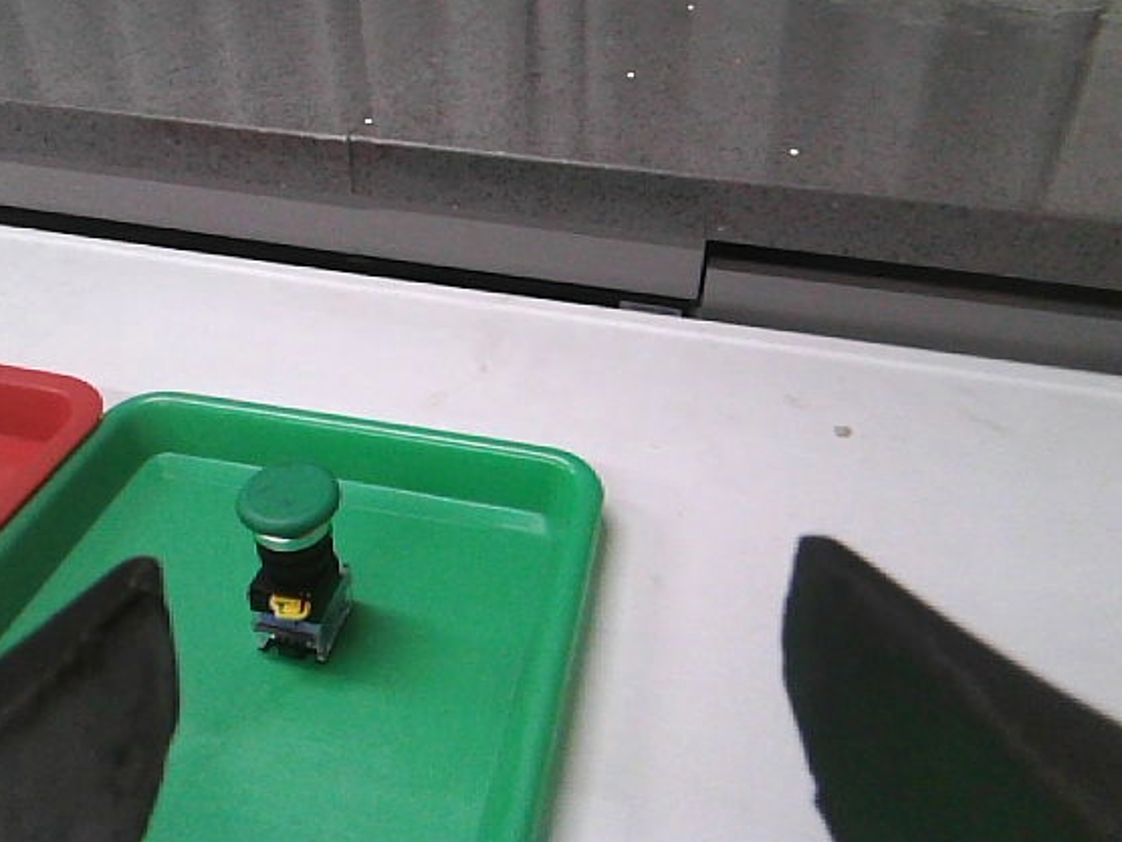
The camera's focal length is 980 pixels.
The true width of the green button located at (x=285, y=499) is 3.8 cm.
